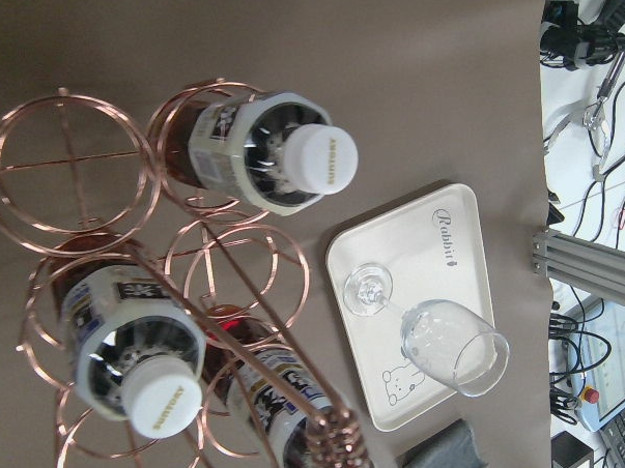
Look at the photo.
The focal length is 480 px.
Question: I want to know how far the spot at pixel (313,91) is from the camera.
Answer: 507 mm

Question: How far is the spot at pixel (541,178) beyond the spot at pixel (89,152) as seen from the camera?
Answer: 241 mm

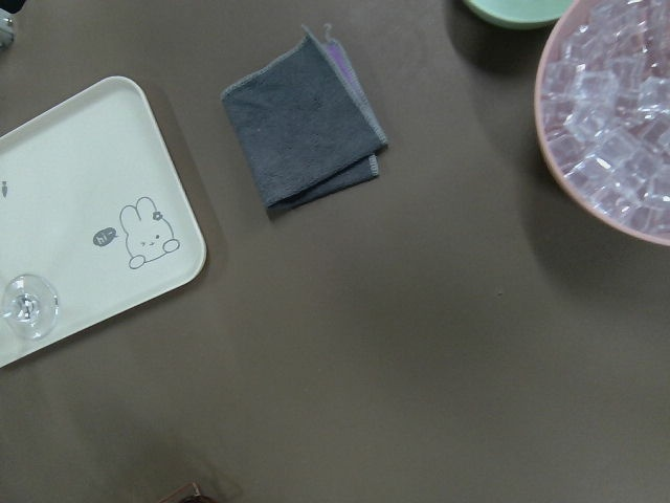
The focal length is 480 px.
Question: I want to know how far the spot at pixel (30,329) is from the camera.
Answer: 510 mm

